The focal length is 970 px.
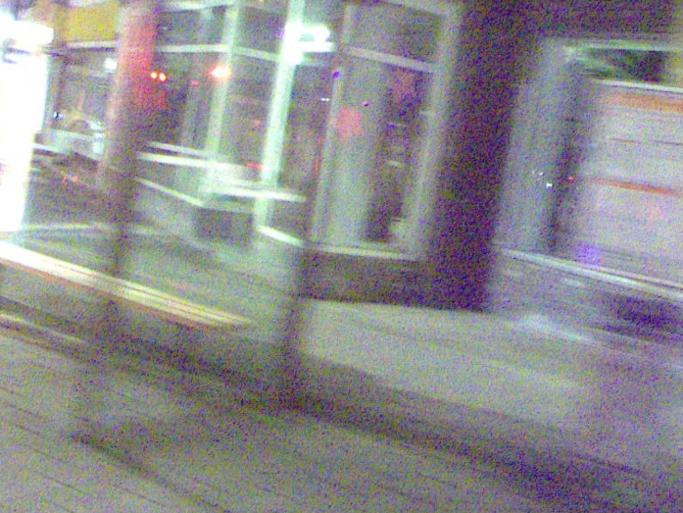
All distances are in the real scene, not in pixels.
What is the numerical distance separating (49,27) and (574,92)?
13.6m

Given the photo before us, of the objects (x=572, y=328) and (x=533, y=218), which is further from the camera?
(x=533, y=218)

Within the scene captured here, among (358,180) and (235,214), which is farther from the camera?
(235,214)

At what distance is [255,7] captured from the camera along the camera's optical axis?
39.1ft

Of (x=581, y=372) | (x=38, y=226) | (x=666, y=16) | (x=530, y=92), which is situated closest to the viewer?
(x=581, y=372)

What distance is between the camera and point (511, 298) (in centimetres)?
946

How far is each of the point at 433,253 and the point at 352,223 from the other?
86 centimetres

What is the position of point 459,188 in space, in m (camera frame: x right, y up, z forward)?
(1.19, 0.66, 9.61)

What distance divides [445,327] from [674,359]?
4599mm

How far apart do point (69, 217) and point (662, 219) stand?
1035 cm

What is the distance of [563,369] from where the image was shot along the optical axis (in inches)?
294

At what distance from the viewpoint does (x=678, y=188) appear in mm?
4316

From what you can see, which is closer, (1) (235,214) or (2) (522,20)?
(2) (522,20)

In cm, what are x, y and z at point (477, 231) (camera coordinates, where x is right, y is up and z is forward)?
(140, 24, 977)

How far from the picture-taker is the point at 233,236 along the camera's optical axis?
12294mm

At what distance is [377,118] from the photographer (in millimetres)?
9716

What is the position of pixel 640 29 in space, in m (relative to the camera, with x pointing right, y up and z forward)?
(2.70, 1.96, 8.37)

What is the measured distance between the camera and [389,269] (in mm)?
9792

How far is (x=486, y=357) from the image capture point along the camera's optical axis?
7664 millimetres

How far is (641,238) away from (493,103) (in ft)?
17.5

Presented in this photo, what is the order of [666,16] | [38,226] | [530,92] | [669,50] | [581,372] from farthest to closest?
[38,226]
[530,92]
[669,50]
[666,16]
[581,372]

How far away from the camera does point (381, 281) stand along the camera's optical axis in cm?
978

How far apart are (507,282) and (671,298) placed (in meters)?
5.16
